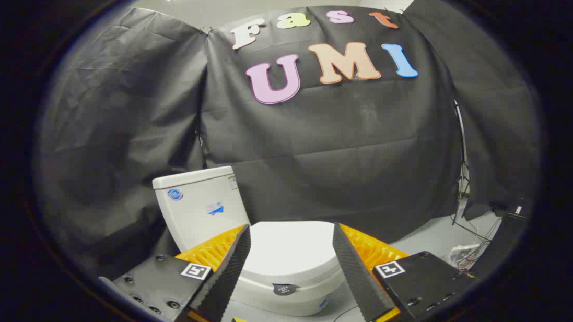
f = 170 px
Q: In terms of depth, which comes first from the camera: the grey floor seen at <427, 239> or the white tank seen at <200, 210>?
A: the white tank
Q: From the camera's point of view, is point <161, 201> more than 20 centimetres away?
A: yes
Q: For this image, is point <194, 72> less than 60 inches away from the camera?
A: yes
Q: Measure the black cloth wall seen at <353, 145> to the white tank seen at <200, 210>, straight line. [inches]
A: 28.8 inches
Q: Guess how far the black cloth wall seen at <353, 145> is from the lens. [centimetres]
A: 78.1 centimetres
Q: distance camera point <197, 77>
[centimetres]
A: 86.3 centimetres
